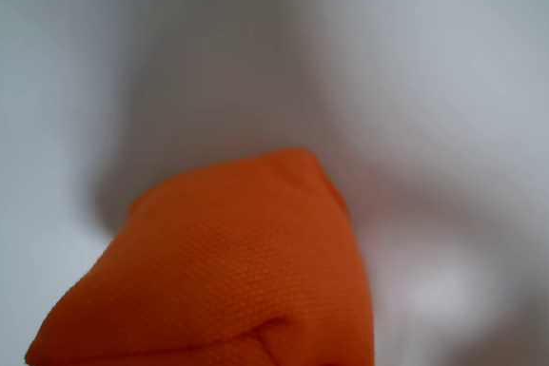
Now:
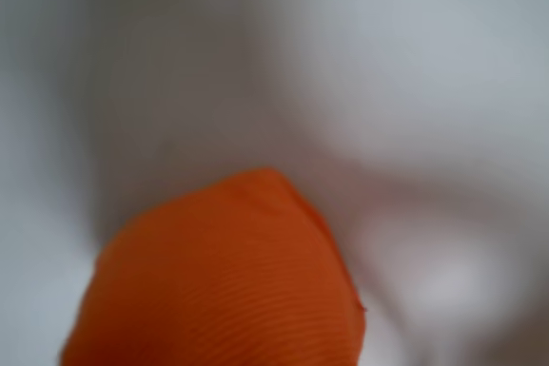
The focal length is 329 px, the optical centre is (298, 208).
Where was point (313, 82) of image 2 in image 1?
[369, 82]
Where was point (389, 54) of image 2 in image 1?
[442, 70]
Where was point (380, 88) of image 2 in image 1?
[427, 100]
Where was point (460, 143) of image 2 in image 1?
[484, 164]
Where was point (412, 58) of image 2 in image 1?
[461, 78]
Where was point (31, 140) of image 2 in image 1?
[88, 83]
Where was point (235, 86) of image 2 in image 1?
[298, 71]
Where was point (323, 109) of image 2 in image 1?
[371, 109]
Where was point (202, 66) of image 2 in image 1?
[272, 46]
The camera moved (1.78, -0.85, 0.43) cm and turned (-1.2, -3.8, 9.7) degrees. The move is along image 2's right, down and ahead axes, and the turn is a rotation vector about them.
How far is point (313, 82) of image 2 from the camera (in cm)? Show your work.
Match in image 1: (369, 82)
Lens distortion: small
Corrected for the turn = (369, 82) rotated by (1.2, 3.8, -9.7) degrees = (369, 60)
Parallax in x = 369 - 313 = 56 px
Pixels from centre = 369 - 298 = 71 px
Depth = (focal length × move right - pixels from centre × move ahead) / parallax = (329 × 1.78 - 71 × 0.43) / 56 = (585.62 - 30.53) / 56 = 555.09 / 56 = 9.9 cm
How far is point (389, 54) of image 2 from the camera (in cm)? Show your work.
Match in image 1: (442, 70)
Lens distortion: small
Corrected for the turn = (442, 70) rotated by (1.2, 3.8, -9.7) degrees = (443, 32)
Parallax in x = 443 - 389 = 54 px
Pixels from centre = 443 - 298 = 145 px
Depth = (focal length × move right - pixels from centre × move ahead) / parallax = (329 × 1.78 - 145 × 0.43) / 54 = (585.62 - 62.35) / 54 = 523.27 / 54 = 9.7 cm
